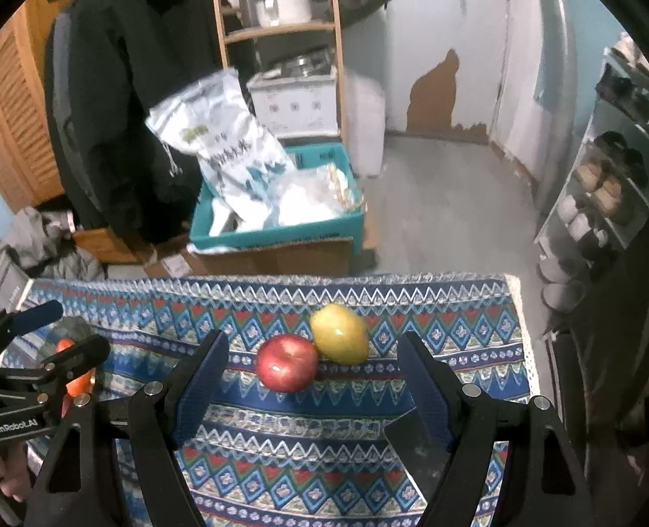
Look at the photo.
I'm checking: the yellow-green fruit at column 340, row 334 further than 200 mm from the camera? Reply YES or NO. YES
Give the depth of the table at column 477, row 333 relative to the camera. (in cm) Estimated at 32.2 cm.
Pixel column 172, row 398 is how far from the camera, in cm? Roughly 6.6 cm.
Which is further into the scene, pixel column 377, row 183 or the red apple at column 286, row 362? Pixel column 377, row 183 is further.
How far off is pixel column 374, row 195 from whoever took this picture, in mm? Estimated at 1097 mm.
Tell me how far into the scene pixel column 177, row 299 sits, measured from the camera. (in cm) About 37.2 cm.
